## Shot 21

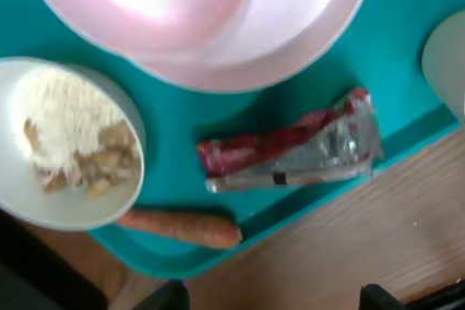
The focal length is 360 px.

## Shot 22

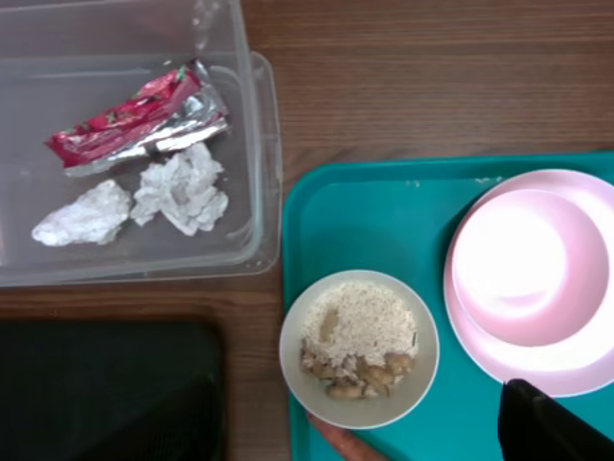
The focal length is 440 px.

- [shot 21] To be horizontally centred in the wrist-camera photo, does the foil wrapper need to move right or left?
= left
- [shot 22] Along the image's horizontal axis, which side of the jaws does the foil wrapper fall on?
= left
